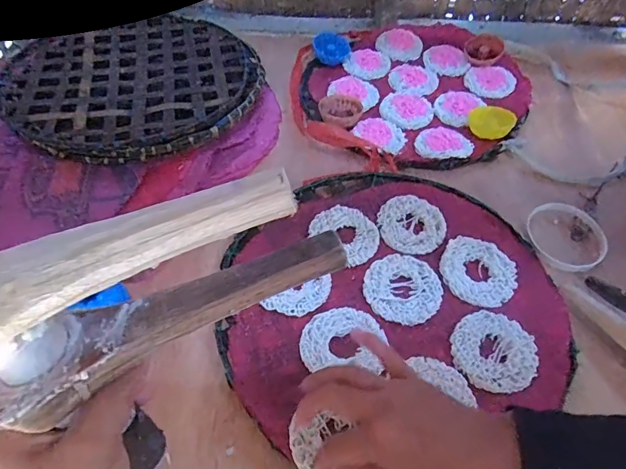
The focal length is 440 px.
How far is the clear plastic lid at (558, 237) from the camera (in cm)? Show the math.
Opposite edges: (528, 236), (606, 237)
Physical size ≈ 9.2 cm
Size in pixels = √((606 - 528)² + (237 - 236)²) = 78 px
Depth = focal length × physical size / size in pixels = 440 × 9.2 / 78 = 51.9 cm
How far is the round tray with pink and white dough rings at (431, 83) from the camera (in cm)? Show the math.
Opposite edges: (292, 96), (532, 96)
Physical size ≈ 37.1 cm
Size in pixels = 532 - 292 = 240 px
Depth = focal length × physical size / size in pixels = 440 × 37.1 / 240 = 68.0 cm
